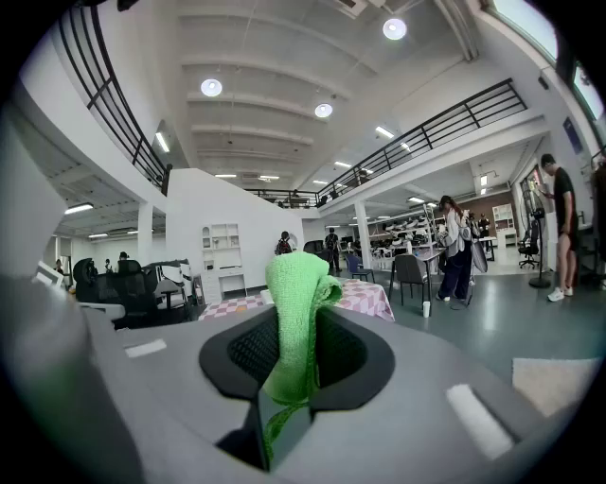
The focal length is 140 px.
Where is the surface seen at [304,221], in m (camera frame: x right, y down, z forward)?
(0.123, -0.737, 6.907)

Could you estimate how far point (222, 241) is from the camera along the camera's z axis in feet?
11.430

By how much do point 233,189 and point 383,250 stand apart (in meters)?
5.130

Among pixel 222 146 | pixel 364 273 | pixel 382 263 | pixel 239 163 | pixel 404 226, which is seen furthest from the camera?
pixel 239 163

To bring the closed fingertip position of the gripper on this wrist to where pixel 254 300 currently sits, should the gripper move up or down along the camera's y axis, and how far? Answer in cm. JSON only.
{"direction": "down", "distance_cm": 41.9}

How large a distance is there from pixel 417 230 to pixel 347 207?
9.002ft

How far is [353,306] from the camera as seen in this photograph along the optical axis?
0.735m

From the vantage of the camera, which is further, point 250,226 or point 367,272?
point 250,226

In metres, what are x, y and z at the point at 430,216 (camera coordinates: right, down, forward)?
(3.411, -0.551, 3.009)

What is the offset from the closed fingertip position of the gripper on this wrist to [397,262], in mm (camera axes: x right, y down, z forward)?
(1323, 302, 1632)

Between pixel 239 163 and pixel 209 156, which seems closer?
pixel 209 156

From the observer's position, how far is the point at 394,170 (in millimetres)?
3132

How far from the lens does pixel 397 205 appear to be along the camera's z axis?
19.297 ft

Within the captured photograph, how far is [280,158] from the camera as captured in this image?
7.216 m

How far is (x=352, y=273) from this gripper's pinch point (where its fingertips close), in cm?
300.1

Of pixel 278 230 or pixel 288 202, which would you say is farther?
pixel 288 202

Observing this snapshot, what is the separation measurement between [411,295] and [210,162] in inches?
372.70

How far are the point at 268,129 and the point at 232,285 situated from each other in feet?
21.049

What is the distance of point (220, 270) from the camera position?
294.6 cm

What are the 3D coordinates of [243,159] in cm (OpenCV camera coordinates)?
(-313.7, -419.5, 684.4)

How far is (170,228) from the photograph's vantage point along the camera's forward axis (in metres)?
2.918

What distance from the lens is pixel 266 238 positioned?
4020 millimetres

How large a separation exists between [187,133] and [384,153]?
23.517ft

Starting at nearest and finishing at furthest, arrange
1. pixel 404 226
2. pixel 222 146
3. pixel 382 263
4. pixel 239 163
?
pixel 404 226 → pixel 382 263 → pixel 222 146 → pixel 239 163

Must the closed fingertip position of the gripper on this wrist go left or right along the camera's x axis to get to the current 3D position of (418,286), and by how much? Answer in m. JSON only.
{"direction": "right", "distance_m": 2.348}

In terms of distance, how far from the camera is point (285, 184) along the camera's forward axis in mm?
9188

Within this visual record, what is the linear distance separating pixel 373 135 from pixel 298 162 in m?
4.307
